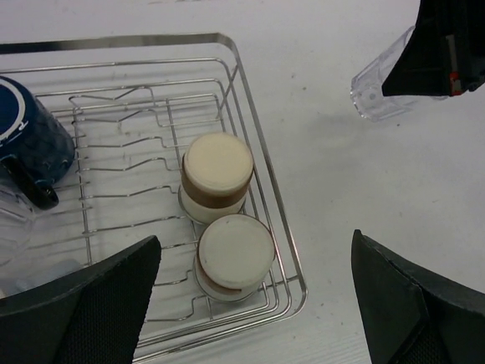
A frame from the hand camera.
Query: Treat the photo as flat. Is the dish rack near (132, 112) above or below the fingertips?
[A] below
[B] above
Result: B
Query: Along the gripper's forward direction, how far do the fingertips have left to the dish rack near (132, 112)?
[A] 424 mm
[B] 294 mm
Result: B
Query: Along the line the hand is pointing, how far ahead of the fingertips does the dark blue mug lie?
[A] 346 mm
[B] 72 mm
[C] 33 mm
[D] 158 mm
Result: D
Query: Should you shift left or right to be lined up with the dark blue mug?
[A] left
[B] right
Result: A
